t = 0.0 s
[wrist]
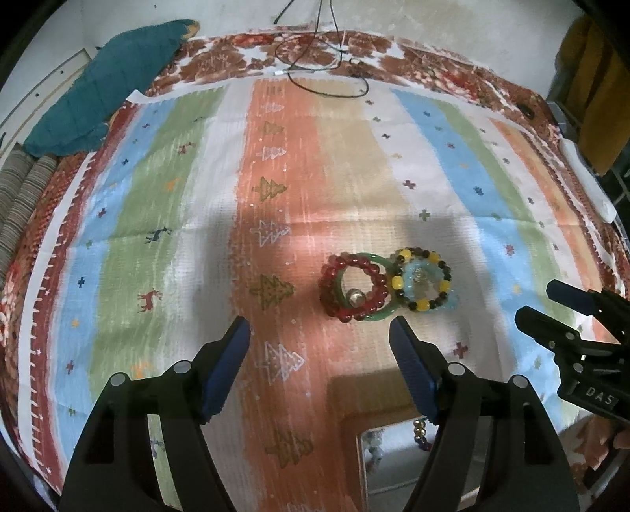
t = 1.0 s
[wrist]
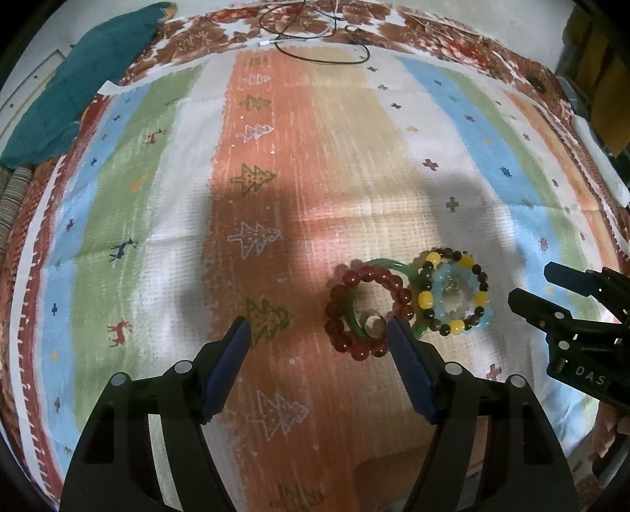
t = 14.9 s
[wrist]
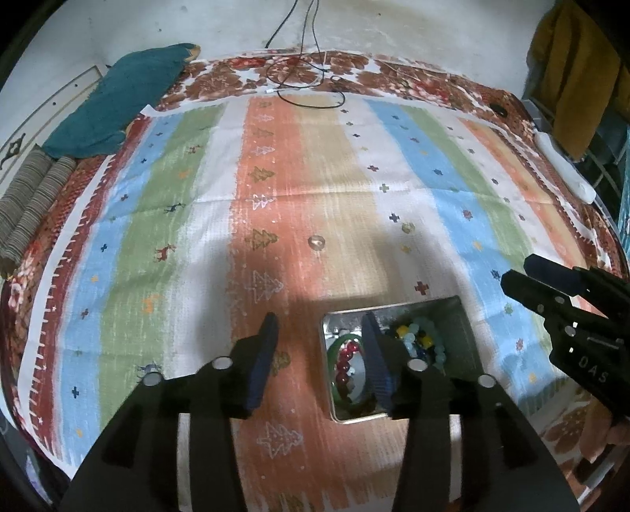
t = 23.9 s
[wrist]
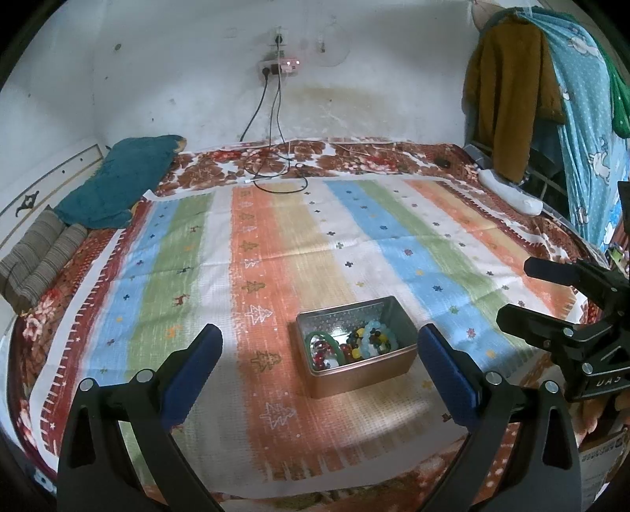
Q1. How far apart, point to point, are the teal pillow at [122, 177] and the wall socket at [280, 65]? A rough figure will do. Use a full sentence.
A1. Measured point to point, the teal pillow at [122, 177] and the wall socket at [280, 65] are 77 centimeters apart.

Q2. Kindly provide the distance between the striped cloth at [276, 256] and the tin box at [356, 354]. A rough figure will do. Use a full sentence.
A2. Taking depth into account, the striped cloth at [276, 256] and the tin box at [356, 354] are 26 centimeters apart.

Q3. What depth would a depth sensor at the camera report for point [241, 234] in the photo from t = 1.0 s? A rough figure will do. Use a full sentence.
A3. Point [241, 234] in the photo from t = 1.0 s is at a depth of 19 centimeters.

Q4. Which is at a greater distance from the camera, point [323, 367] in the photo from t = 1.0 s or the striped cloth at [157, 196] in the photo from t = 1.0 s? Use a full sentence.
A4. Comparing how far point [323, 367] in the photo from t = 1.0 s and the striped cloth at [157, 196] in the photo from t = 1.0 s are from the camera, the farther is the striped cloth at [157, 196] in the photo from t = 1.0 s.

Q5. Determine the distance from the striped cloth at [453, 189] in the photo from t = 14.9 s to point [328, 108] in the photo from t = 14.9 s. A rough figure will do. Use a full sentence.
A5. The striped cloth at [453, 189] in the photo from t = 14.9 s and point [328, 108] in the photo from t = 14.9 s sit about 35 centimeters from each other.

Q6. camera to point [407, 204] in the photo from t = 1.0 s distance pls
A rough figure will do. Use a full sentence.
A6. Looking through the camera, point [407, 204] in the photo from t = 1.0 s is about 21 centimeters away.

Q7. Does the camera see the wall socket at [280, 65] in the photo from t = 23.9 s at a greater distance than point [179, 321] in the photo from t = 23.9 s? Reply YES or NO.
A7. YES

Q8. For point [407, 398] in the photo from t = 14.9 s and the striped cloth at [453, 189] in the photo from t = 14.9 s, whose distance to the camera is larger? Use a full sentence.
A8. For point [407, 398] in the photo from t = 14.9 s versus the striped cloth at [453, 189] in the photo from t = 14.9 s, the deeper object is the striped cloth at [453, 189] in the photo from t = 14.9 s.

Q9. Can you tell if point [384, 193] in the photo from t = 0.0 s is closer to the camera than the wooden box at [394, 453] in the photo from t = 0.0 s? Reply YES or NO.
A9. NO

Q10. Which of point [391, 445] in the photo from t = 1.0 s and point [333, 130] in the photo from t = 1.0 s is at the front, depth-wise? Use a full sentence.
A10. Between point [391, 445] in the photo from t = 1.0 s and point [333, 130] in the photo from t = 1.0 s, the one that comes first in depth is point [391, 445] in the photo from t = 1.0 s.

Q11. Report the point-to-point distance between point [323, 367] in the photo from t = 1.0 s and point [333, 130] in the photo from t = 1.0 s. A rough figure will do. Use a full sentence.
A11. From point [323, 367] in the photo from t = 1.0 s to point [333, 130] in the photo from t = 1.0 s it is 24 centimeters.

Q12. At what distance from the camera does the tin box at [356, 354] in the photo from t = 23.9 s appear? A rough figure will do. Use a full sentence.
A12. The tin box at [356, 354] in the photo from t = 23.9 s sits 31 centimeters from the camera.

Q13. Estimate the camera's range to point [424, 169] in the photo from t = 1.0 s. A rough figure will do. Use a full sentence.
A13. Along the camera's viewing axis, point [424, 169] in the photo from t = 1.0 s is 23 centimeters out.

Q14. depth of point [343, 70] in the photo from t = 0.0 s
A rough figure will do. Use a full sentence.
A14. Judging by eye, point [343, 70] in the photo from t = 0.0 s is 48 centimeters from the camera.

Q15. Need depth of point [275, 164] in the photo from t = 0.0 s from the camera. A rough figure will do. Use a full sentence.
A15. Point [275, 164] in the photo from t = 0.0 s sits 30 centimeters from the camera.

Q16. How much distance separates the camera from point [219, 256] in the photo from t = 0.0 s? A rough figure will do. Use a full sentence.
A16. Point [219, 256] in the photo from t = 0.0 s has a depth from the camera of 24 centimeters.

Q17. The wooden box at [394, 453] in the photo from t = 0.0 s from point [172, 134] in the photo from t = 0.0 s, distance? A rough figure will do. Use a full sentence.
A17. The wooden box at [394, 453] in the photo from t = 0.0 s and point [172, 134] in the photo from t = 0.0 s sit about 54 centimeters from each other.

